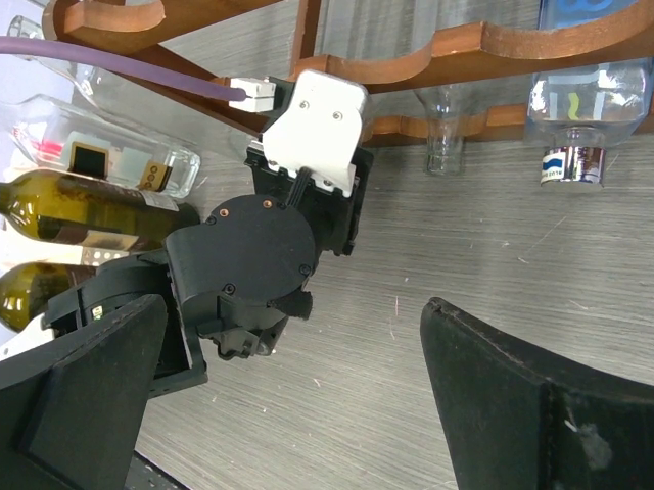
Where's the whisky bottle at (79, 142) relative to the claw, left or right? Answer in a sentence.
I'd say left.
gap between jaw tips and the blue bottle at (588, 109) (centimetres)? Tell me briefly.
Something like 22 centimeters.
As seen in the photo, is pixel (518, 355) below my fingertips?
Yes.
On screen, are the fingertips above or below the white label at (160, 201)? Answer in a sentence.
In the photo, the fingertips are below the white label at (160, 201).
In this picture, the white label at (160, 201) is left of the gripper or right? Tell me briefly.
left
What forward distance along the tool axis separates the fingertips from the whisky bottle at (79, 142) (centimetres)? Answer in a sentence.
I'd say 30 centimeters.
